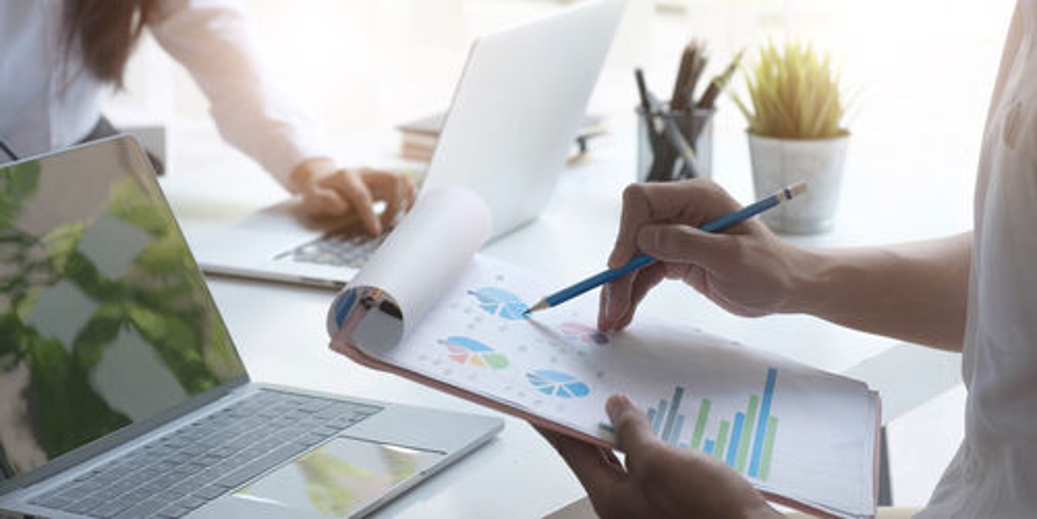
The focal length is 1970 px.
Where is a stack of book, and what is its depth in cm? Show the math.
Location: (432, 127)
Edge pixels: (401, 138), (604, 131)
Size in pixels = sqrt((604 - 401)^2 + (138 - 131)^2) = 203 px
Physical size ≈ 24.8 cm
Depth = focal length * physical size / size in pixels = 1970 * 24.8 / 203 = 240.7 cm
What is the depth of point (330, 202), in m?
2.125
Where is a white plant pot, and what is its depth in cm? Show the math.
Location: (799, 171)
Edge pixels: (780, 140), (822, 231)
Size in pixels = sqrt((822 - 780)^2 + (231 - 140)^2) = 100 px
Physical size ≈ 10.7 cm
Depth = focal length * physical size / size in pixels = 1970 * 10.7 / 100 = 210.8 cm
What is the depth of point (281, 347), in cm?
177.9
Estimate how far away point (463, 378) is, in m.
1.544
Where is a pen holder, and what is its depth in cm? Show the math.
Location: (666, 152)
Edge pixels: (637, 158), (712, 127)
Size in pixels = sqrt((712 - 637)^2 + (158 - 127)^2) = 81 px
Physical size ≈ 9.0 cm
Depth = focal length * physical size / size in pixels = 1970 * 9.0 / 81 = 218.9 cm
